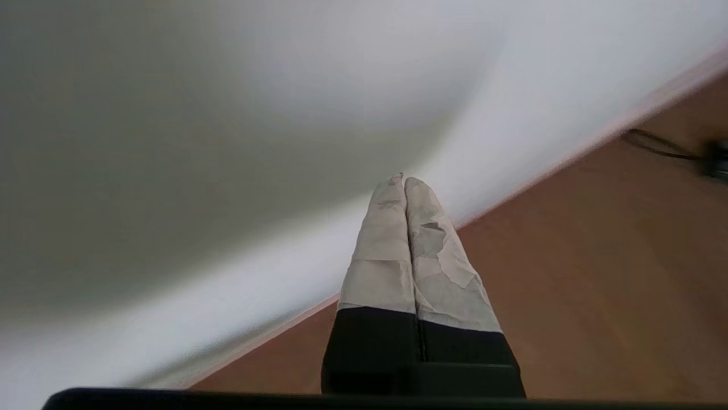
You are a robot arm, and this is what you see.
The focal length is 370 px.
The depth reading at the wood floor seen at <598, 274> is 35.7 inches.
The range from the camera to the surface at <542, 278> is 34.7 inches.
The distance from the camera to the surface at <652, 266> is 36.1 inches.
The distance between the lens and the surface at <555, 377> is 32.3 inches.
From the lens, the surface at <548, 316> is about 33.7 inches away.
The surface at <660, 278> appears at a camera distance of 35.8 inches.
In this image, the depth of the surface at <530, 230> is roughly 35.8 inches.
